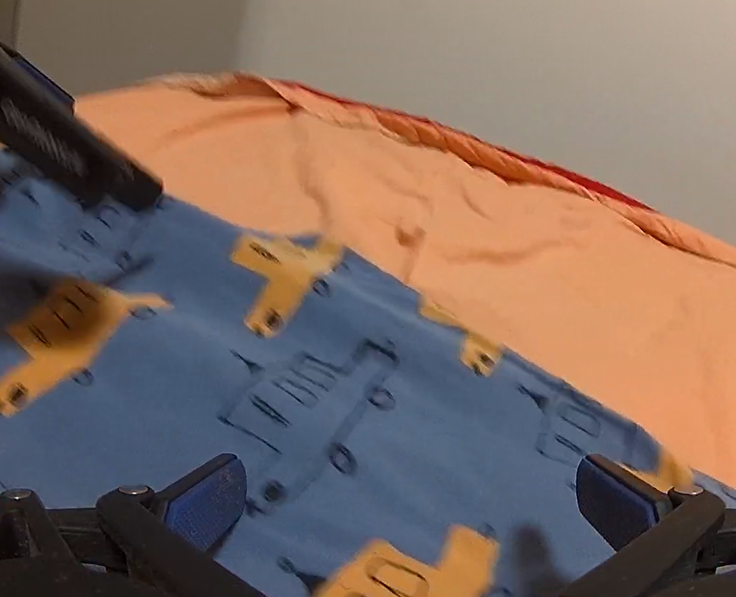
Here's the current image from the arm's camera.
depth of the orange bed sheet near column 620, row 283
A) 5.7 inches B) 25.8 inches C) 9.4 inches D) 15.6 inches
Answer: D) 15.6 inches
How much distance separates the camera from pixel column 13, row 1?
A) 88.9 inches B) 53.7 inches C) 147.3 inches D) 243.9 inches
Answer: B) 53.7 inches
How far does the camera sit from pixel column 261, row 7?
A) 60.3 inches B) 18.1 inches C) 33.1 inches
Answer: A) 60.3 inches
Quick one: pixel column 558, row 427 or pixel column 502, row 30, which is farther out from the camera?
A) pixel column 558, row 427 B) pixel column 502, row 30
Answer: B) pixel column 502, row 30
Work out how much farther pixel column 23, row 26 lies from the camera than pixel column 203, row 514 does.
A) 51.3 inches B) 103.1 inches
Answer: A) 51.3 inches
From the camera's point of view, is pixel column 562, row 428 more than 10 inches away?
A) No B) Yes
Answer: A) No
